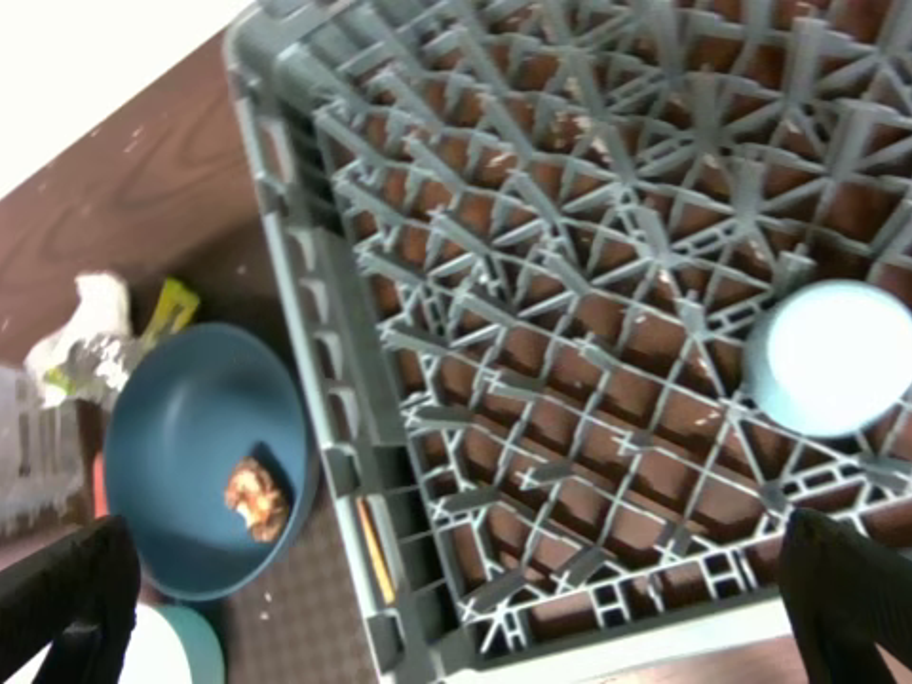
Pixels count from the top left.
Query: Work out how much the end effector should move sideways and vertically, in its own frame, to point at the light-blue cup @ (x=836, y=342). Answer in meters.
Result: 0.154 to the right, 0.037 down
